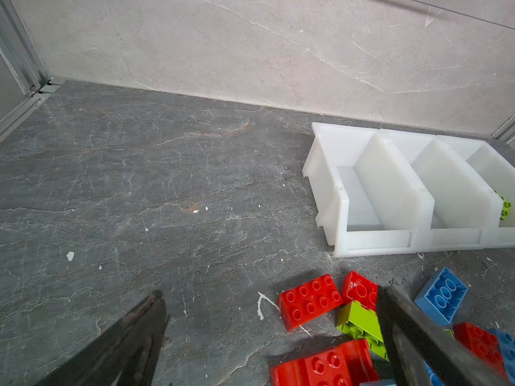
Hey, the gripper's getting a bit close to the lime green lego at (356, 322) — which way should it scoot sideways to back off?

Left

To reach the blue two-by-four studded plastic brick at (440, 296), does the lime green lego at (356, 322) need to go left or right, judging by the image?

Right

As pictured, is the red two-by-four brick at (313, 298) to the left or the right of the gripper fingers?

Right

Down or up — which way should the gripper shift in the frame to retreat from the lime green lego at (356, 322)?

Up

